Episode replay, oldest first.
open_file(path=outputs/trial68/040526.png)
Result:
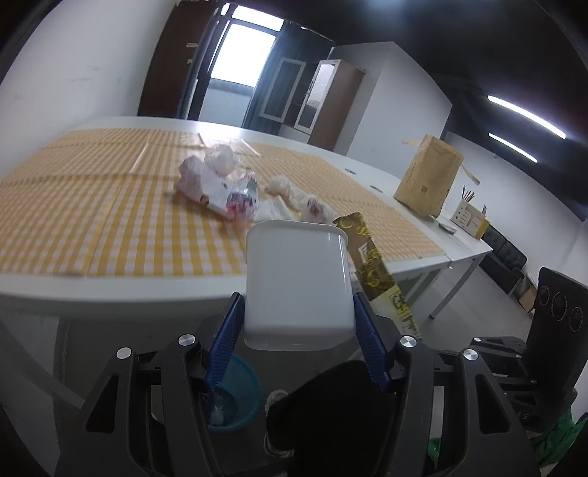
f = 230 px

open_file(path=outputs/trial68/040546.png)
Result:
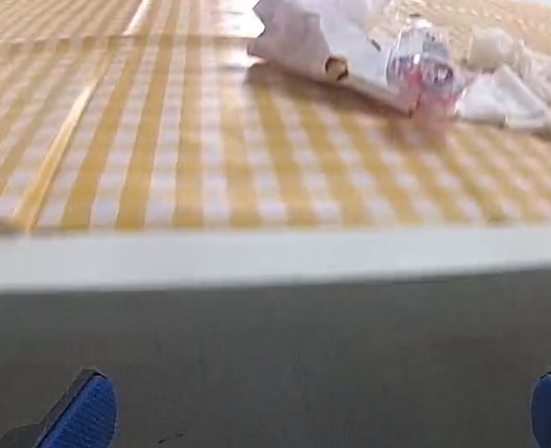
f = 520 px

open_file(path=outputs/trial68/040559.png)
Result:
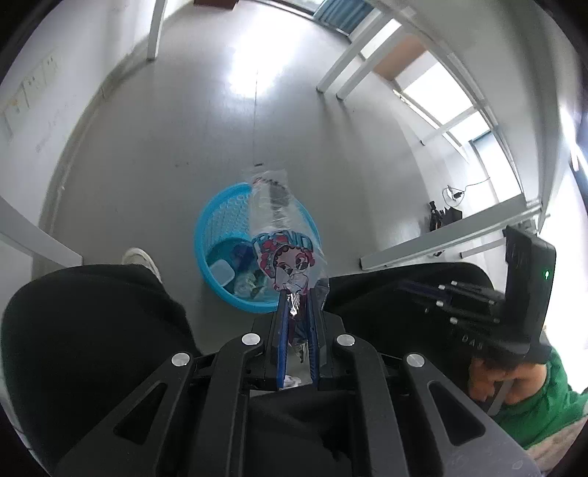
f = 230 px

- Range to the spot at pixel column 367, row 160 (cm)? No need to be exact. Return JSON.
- {"estimate_cm": 113}
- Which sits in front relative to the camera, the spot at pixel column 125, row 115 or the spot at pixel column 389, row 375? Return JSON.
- {"estimate": "spot at pixel column 389, row 375"}
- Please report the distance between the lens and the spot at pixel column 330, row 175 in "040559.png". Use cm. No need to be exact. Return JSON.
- {"estimate_cm": 95}
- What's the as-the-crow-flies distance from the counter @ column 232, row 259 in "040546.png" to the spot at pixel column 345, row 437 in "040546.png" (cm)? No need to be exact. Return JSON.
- {"estimate_cm": 85}
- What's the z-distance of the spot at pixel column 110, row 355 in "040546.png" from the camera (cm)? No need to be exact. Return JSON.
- {"estimate_cm": 17}
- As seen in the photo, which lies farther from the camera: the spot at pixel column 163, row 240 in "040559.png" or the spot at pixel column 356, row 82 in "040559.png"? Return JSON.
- {"estimate": "spot at pixel column 356, row 82 in \"040559.png\""}
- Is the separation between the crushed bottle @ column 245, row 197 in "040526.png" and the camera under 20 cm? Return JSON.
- {"estimate": false}
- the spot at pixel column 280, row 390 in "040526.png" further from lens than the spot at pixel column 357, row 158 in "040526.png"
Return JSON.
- {"estimate": false}
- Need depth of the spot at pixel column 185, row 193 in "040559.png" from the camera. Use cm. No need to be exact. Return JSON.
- {"estimate_cm": 64}
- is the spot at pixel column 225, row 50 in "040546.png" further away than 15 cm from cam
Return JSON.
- {"estimate": true}
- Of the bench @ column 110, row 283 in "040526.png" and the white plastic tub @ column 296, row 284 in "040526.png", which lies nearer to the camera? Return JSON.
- {"estimate": "white plastic tub"}
